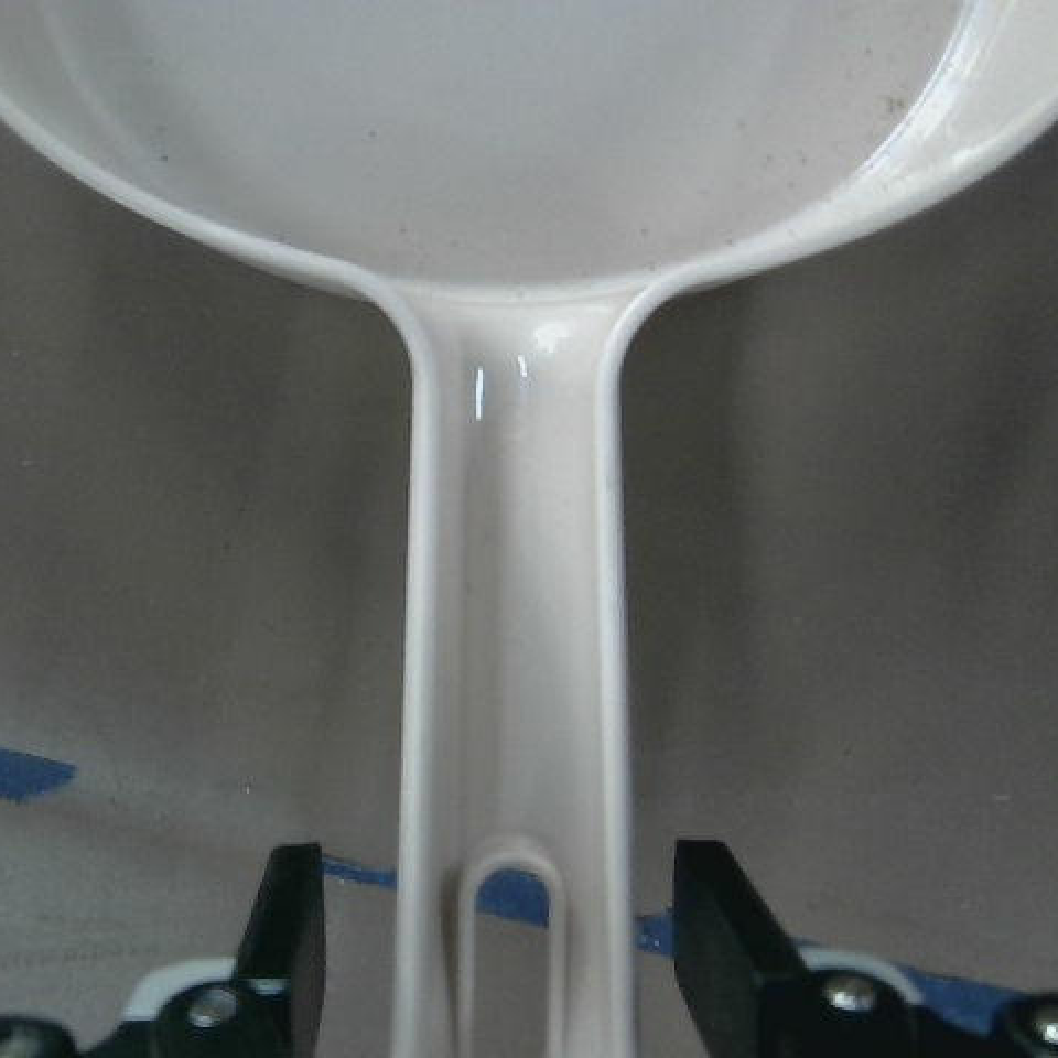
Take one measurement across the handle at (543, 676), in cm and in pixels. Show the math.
True size ~ 2.9 cm
Endpoints: (406, 676), (624, 676)
Size in the image = 624 - 406 = 218 px
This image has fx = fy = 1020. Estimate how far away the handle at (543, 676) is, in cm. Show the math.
Distance from the camera = focal length * true size / size in the image = 1020 * 2.9 / 218 = 13.6 cm
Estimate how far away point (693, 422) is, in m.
0.21
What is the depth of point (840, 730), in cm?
20.9
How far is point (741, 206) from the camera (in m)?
0.20
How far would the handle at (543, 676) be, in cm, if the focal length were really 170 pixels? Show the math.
Distance from the camera = focal length * true size / size in the image = 170 * 2.9 / 218 = 2.3 cm
